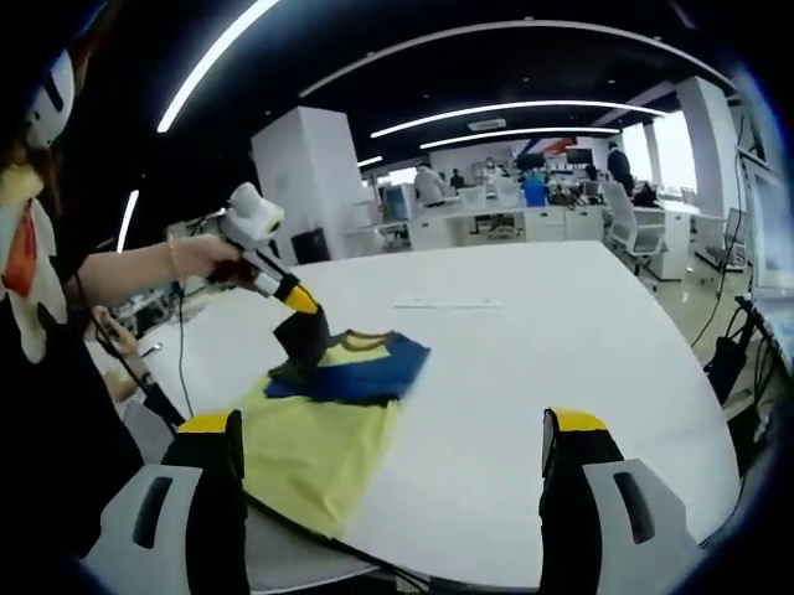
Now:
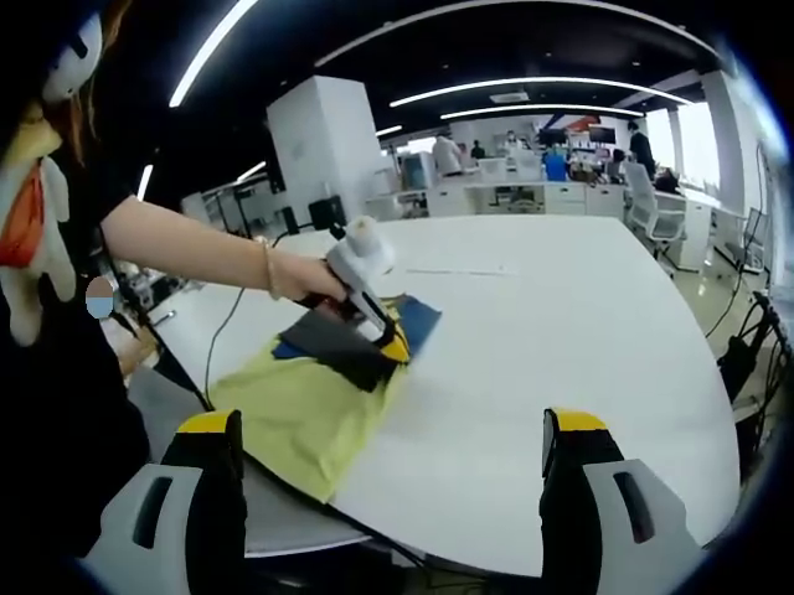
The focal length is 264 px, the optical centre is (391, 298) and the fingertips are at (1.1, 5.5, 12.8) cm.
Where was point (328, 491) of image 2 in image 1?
[334, 528]
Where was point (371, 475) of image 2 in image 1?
[375, 509]
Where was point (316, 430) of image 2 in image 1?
[317, 468]
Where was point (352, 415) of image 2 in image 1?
[352, 451]
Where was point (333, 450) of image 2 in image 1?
[336, 488]
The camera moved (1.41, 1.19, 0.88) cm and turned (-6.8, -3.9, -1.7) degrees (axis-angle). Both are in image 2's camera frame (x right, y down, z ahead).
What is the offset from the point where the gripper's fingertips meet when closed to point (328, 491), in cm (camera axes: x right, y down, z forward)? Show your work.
Same point in image 1: (334, 528)
Lens distortion: too large to triangulate
Estimated depth ≈ 22.0 cm
Right of the camera ≈ -6.8 cm
Down from the camera ≈ 20.8 cm
From the fingertips = (right, down, depth) − fingertips = (-6.8, 20.8, 22.0) − (1.1, 5.5, 12.8) = (-7.9, 15.3, 9.2) cm
Between the fingers? no
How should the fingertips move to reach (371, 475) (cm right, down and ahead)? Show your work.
Same point in image 1: (375, 509)
Lens distortion: too large to triangulate
Estimated depth ≈ 24.6 cm
Right of the camera ≈ -2.3 cm
Down from the camera ≈ 19.9 cm
From the fingertips = (right, down, depth) − fingertips = (-2.3, 19.9, 24.6) − (1.1, 5.5, 12.8) = (-3.4, 14.4, 11.8) cm
Between the fingers? no
